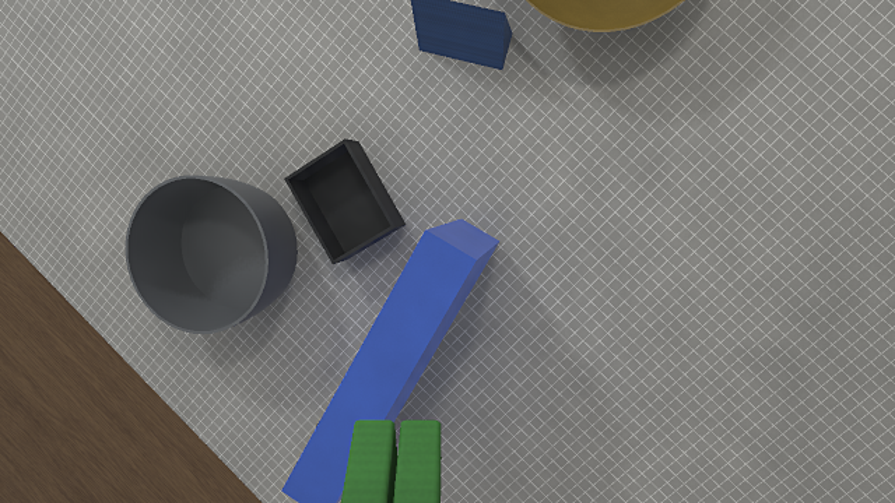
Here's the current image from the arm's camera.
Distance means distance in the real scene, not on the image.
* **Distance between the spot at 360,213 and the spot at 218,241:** 13.5 centimeters
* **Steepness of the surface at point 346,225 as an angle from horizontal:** 0 deg
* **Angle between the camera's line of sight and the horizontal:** 77 deg
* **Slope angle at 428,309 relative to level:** 0 deg
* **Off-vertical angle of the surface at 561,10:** 37 deg
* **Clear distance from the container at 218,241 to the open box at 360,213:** 2.2 centimeters
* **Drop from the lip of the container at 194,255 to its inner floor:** 5.9 centimeters
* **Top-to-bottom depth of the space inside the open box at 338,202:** 2.8 centimeters
